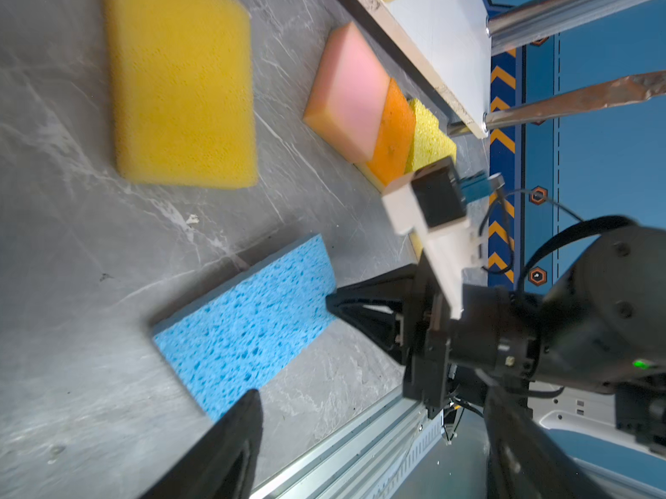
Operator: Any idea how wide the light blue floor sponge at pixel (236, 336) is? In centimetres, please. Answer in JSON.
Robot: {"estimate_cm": 7.5}
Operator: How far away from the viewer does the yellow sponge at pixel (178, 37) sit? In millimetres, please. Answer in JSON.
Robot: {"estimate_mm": 159}
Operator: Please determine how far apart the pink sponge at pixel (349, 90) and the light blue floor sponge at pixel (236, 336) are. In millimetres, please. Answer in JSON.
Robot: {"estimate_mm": 215}
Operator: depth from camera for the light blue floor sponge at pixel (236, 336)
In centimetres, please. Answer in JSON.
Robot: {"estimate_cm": 19.1}
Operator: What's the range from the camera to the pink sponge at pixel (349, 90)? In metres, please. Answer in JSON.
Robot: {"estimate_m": 0.266}
